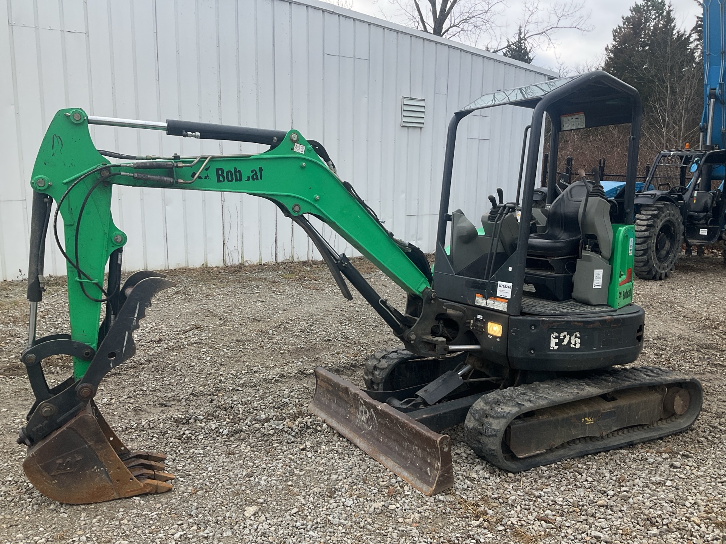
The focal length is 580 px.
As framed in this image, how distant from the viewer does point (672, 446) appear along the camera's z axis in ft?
14.0

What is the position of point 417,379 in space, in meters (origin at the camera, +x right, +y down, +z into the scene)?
(0.46, 0.91, 4.89)

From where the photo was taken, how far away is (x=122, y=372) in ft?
17.7

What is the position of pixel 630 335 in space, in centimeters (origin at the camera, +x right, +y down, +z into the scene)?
(196, 47, 424)

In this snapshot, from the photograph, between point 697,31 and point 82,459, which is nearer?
point 82,459

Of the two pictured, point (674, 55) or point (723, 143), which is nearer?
point (723, 143)

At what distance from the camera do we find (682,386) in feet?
15.1

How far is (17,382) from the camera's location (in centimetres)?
509

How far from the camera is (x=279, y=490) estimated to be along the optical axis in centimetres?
349

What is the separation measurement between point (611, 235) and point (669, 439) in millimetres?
1647

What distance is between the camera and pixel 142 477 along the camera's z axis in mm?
3416

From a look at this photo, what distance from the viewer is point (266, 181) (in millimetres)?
3520

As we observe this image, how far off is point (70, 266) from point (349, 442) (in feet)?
7.17

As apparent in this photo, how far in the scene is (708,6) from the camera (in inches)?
473

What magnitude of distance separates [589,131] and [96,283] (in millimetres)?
22219

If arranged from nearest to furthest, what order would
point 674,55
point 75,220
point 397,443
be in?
point 75,220
point 397,443
point 674,55

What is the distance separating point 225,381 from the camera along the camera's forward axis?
5.26 meters

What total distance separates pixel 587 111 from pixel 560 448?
107 inches

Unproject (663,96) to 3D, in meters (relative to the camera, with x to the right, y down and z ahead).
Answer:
(13.44, -7.87, 25.89)

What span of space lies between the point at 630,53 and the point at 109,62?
2961cm

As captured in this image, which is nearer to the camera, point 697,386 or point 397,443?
point 397,443

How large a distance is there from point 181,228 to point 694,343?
7.56m

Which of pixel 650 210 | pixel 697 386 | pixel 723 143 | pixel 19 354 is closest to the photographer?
pixel 697 386
